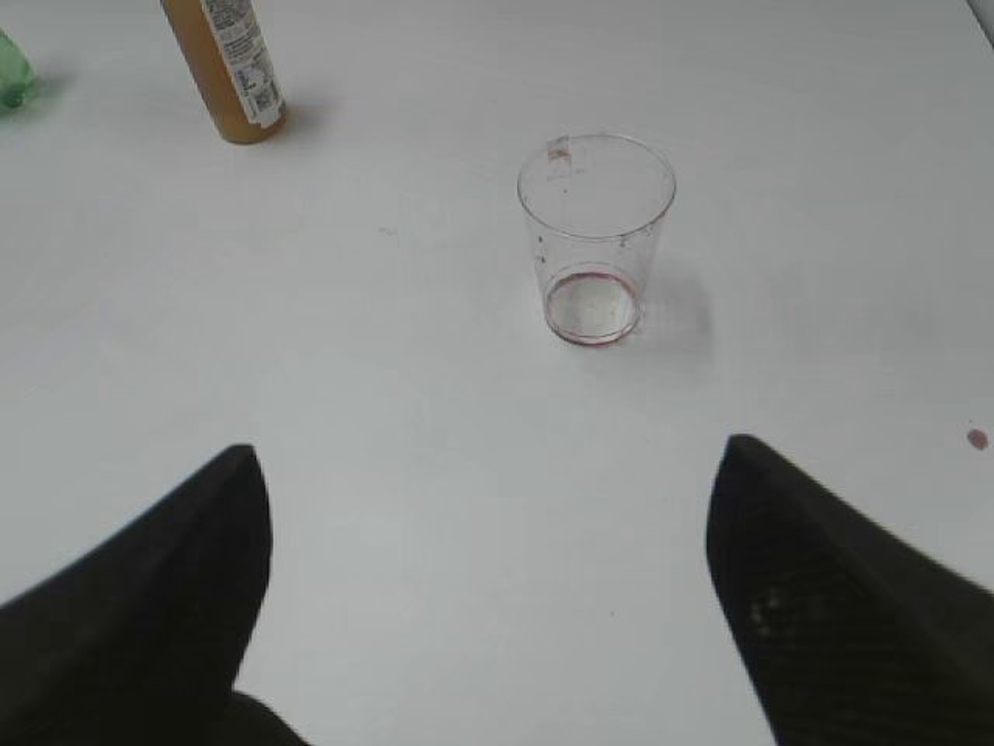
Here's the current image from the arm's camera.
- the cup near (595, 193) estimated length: 4 inches
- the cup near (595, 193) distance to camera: 16 inches
